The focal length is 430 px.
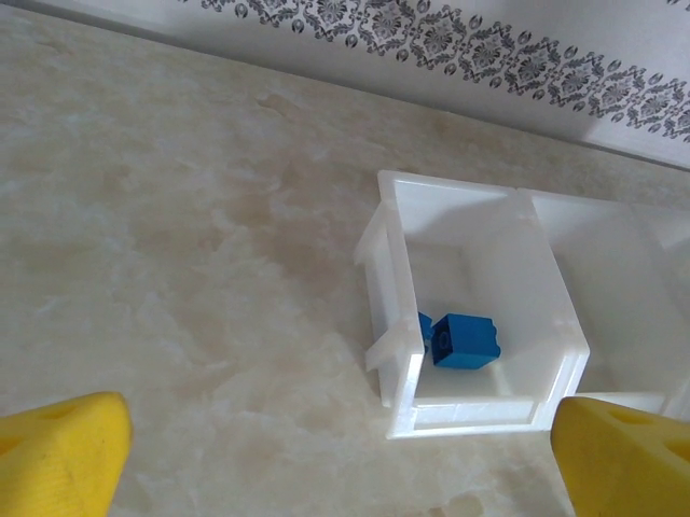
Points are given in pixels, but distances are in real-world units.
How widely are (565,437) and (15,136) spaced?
16.47 inches

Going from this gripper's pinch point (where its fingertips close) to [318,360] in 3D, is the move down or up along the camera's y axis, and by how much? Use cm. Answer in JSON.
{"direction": "down", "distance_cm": 3.7}

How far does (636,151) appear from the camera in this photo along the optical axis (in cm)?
58.1

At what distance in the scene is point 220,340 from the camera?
29.8 cm

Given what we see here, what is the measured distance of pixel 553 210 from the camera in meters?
0.37

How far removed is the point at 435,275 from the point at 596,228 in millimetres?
162

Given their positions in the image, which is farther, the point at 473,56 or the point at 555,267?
the point at 473,56

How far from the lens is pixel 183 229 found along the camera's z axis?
0.34 m

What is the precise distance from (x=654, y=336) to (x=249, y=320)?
0.32m

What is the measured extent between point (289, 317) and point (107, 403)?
0.24 m

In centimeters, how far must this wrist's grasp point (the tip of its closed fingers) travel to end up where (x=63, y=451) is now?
5.3

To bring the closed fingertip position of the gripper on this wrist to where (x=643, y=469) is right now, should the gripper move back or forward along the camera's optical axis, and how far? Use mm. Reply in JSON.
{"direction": "back", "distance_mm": 25}

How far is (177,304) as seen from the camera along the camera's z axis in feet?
0.99

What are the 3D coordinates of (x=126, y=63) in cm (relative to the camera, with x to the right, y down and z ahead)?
(-20.7, -19.5, 41.1)

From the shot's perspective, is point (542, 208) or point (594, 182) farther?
point (594, 182)

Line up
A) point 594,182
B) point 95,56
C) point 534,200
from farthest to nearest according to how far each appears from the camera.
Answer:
point 594,182, point 95,56, point 534,200

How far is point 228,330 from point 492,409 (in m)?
0.19

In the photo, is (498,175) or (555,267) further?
(498,175)

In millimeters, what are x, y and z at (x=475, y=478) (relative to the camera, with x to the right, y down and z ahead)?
(97, 153, 296)

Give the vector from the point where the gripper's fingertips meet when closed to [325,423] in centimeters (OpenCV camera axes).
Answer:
(-1.0, 7.6, 19.4)

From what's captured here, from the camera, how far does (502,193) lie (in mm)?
342

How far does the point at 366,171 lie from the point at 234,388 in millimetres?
243

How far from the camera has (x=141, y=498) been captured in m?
0.24

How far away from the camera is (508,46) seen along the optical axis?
1.523 feet

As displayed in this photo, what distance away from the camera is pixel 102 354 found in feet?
0.89

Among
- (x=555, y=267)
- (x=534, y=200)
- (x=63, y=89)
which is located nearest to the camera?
(x=555, y=267)

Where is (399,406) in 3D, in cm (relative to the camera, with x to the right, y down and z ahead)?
(3.8, 8.8, 25.9)
